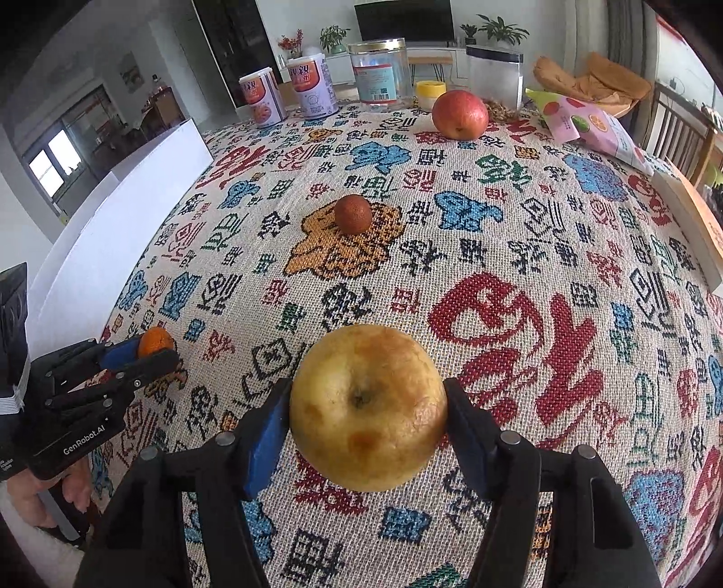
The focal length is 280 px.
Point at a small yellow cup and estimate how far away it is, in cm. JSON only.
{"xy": [431, 93], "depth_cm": 31.5}
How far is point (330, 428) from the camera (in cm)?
8.1
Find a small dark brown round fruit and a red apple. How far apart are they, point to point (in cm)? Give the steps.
Small dark brown round fruit: at (354, 215), depth ≈ 19.6 cm
Red apple: at (460, 114), depth ≈ 23.7 cm
Gap in the image plane ≈ 18.3 cm
Depth gap = 23.7 − 19.6 = 4.1 cm
Straight-line distance = √(gap in the image plane² + depth gap²) = √(18.3² + 4.1²) = 18.8 cm
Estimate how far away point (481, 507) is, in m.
0.107
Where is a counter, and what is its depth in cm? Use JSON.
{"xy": [519, 253], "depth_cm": 17.7}
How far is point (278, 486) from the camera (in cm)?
13.0
